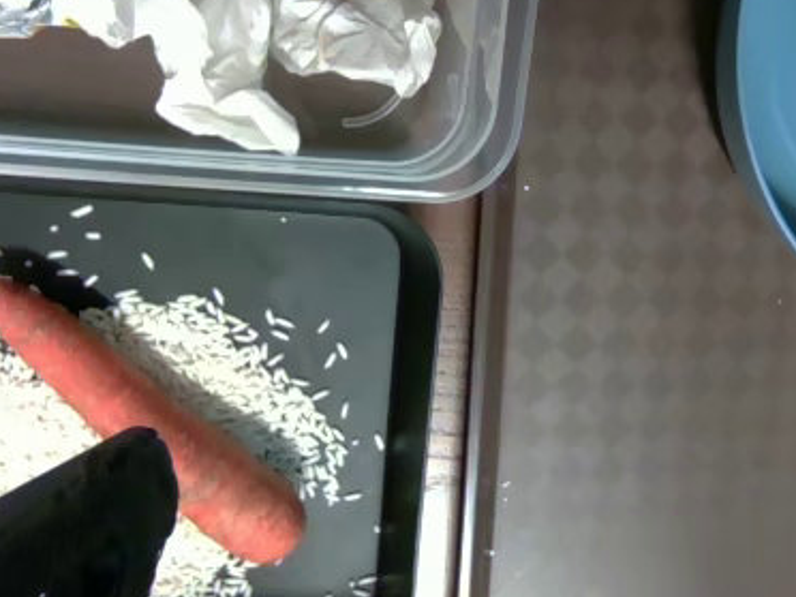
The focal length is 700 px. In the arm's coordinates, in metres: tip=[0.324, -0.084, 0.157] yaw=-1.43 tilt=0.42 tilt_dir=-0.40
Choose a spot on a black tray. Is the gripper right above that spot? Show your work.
Black tray: pixel (322, 259)
Spot straight below the gripper: (391, 266)
Error right in the image ≈ -0.025 m
Error up in the image ≈ 0.003 m
Image right, in the arm's axes = (cos(yaw), sin(yaw)) = (cos(-1.43), sin(-1.43)) = (0.140, -0.990)
Image up, in the arm's axes = (-sin(yaw), cos(yaw)) = (0.990, 0.140)
Move = error right × image right + error up × image up = -0.025 × (0.140, -0.990) + 0.003 × (0.990, 0.140) = (-0.001, 0.025) m
New position = tip + move = (0.324, -0.084) + (-0.001, 0.025) = (0.323, -0.059) m
Distance to move = √((-0.001)² + 0.025²) = 0.025 m
Lined up (within 0.02 m)? 0.025 ≥ 0.02, so no
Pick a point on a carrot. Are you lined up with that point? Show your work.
Carrot: pixel (240, 503)
Spot straight below the gripper: (391, 266)
Error right in the image ≈ -0.052 m
Error up in the image ≈ -0.073 m
Image right, in the arm's axes = (cos(yaw), sin(yaw)) = (cos(-1.43), sin(-1.43)) = (0.140, -0.990)
Image up, in the arm's axes = (-sin(yaw), cos(yaw)) = (0.990, 0.140)
Move = error right × image right + error up × image up = -0.052 × (0.140, -0.990) + (-0.073) × (0.990, 0.140) = (-0.080, 0.041) m
New position = tip + move = (0.324, -0.084) + (-0.080, 0.041) = (0.244, -0.043) m
Distance to move = √((-0.080)² + 0.041²) = 0.090 m
Lined up (within 0.02 m)? 0.090 ≥ 0.02, so no
